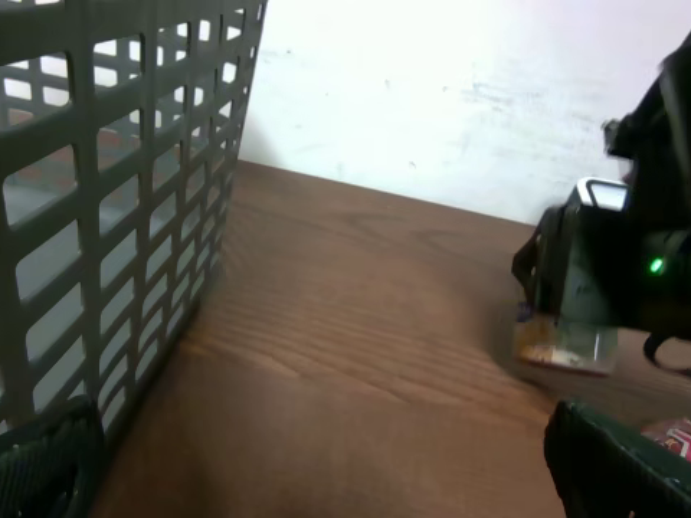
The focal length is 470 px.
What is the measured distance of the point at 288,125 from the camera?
0.596m

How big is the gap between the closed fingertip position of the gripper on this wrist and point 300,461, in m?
0.193

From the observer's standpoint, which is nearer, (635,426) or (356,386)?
(356,386)

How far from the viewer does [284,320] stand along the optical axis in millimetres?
368

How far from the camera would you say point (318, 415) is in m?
0.298

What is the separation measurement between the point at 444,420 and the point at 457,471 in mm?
37

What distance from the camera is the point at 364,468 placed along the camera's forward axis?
0.897 feet

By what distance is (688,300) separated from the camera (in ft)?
0.682

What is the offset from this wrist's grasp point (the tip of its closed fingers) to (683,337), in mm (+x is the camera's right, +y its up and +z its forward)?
(171, -5, 140)

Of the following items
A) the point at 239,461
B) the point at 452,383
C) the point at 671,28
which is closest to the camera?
the point at 239,461

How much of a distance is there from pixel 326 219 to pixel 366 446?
290 mm

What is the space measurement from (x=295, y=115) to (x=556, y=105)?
308 millimetres

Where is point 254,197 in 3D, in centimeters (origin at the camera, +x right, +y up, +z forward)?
(-10.7, 7.1, 53.8)

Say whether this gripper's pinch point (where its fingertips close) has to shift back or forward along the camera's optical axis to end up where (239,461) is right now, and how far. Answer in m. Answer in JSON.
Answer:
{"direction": "forward", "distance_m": 0.165}

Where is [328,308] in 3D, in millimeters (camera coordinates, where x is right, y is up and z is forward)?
(-15, -42, 391)

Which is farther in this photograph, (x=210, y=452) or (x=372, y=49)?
(x=372, y=49)

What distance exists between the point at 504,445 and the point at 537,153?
0.388 meters

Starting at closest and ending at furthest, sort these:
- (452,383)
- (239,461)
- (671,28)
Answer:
(239,461), (452,383), (671,28)

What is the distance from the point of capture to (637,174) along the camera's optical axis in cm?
26.5

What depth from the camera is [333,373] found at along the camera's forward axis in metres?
0.332

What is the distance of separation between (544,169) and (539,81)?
10.5 cm

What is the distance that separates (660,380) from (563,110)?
312 millimetres

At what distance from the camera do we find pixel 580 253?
26.5 centimetres

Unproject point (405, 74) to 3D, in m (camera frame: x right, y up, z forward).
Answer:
(0.069, 0.216, 0.551)

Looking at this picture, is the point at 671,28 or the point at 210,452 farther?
the point at 671,28

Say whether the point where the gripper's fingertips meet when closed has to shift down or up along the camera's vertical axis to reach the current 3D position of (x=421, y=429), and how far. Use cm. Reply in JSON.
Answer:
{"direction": "down", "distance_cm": 7.7}

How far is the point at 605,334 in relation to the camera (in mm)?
300
